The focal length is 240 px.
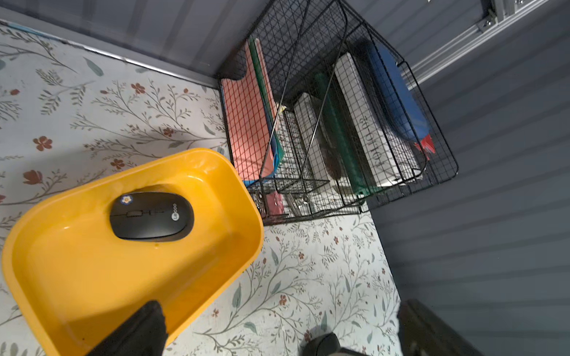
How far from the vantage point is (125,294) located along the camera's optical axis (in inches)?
10.63

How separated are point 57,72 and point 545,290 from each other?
0.923 m

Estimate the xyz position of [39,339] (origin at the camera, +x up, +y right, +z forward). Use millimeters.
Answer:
(-112, -182, 177)

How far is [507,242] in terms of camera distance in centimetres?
56.2

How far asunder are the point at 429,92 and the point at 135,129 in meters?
0.721

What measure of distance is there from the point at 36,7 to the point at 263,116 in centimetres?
33.1

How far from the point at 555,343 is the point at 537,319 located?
42mm

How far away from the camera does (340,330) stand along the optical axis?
48.2 centimetres

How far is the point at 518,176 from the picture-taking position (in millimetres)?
552

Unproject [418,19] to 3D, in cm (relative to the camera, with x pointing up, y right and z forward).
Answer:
(32.0, 28.7, 52.8)

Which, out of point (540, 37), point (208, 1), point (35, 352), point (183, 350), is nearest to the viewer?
point (35, 352)

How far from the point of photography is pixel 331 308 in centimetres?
48.5

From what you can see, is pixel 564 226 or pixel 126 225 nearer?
pixel 126 225

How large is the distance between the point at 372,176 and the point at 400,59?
0.333m

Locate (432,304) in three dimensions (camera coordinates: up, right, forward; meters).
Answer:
(-0.312, 0.389, 0.661)

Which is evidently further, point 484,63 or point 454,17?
point 484,63

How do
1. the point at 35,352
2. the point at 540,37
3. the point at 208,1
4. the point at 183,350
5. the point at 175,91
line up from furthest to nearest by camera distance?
1. the point at 540,37
2. the point at 175,91
3. the point at 208,1
4. the point at 183,350
5. the point at 35,352

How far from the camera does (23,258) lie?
209mm

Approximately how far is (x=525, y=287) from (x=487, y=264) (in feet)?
0.229

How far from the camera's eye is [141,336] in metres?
0.079

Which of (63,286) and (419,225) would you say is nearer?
(63,286)

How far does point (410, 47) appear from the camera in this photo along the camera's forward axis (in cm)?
60.5

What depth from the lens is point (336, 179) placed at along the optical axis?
548 mm
